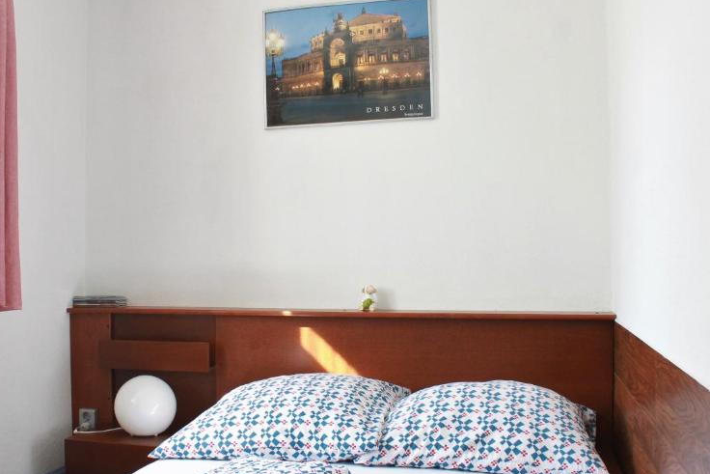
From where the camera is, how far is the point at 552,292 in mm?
2735

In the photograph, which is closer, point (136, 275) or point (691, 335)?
point (691, 335)

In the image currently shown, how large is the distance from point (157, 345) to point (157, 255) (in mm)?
406

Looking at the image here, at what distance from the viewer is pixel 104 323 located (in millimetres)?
2991

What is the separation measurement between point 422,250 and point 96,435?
57.2 inches

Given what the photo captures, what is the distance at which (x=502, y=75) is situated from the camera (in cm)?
281

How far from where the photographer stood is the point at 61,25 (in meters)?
3.01

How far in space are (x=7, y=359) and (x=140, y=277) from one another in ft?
2.11

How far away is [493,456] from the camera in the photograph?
2.07m

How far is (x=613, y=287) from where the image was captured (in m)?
2.66

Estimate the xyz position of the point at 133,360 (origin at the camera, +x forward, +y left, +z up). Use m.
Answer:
(2.91, 0.88, -0.49)

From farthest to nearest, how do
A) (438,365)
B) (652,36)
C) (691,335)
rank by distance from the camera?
(438,365) → (652,36) → (691,335)

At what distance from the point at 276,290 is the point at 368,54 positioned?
99 cm

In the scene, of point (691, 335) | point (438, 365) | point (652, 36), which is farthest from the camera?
point (438, 365)

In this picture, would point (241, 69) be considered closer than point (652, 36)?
No

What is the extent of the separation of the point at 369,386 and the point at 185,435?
2.07 ft

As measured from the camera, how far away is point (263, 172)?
3.00 m

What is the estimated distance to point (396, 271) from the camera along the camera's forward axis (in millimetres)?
2864

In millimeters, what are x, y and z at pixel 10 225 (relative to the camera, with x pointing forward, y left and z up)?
(2449, 1163, 39)

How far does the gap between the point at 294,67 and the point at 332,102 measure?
0.72ft

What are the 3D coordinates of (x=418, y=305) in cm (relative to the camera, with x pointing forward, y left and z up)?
(284, -24, -26)

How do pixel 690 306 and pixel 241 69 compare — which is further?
pixel 241 69

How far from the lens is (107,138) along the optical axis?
3.15 m
